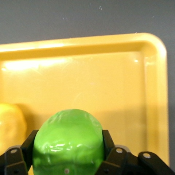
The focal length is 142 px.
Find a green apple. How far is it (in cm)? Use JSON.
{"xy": [67, 142], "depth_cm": 11.3}
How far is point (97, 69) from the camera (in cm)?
26.6
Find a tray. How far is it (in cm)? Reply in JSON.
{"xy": [76, 72], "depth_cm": 27.0}
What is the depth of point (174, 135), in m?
0.26
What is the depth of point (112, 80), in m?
0.27
